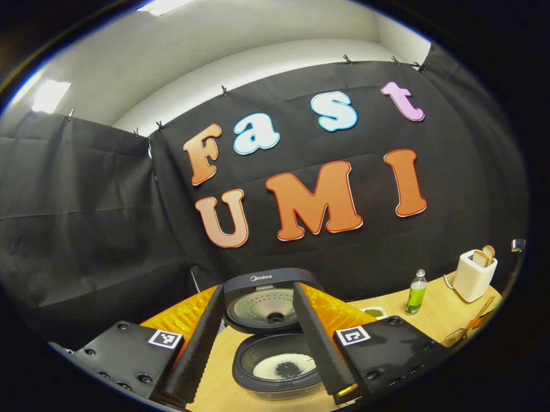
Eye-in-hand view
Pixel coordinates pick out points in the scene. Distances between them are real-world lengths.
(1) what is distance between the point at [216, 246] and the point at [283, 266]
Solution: Approximately 42 cm
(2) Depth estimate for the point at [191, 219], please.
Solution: Approximately 103 cm
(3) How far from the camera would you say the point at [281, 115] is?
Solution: Approximately 79 cm
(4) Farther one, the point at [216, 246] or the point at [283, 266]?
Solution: The point at [216, 246]
